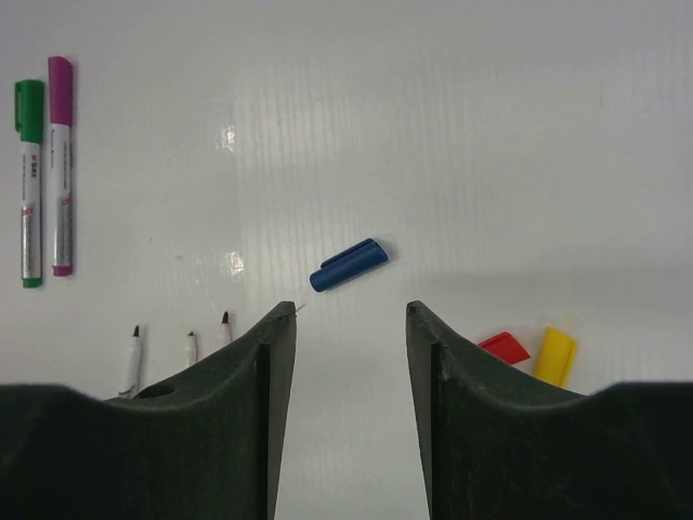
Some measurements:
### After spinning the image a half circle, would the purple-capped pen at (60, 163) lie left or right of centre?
right

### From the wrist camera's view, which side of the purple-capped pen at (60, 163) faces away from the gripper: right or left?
left

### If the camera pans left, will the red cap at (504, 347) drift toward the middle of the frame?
no

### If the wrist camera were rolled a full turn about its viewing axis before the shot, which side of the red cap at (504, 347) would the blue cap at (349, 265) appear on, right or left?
left

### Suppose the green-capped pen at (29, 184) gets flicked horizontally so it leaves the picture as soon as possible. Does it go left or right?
left

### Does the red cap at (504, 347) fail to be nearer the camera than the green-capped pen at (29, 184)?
no

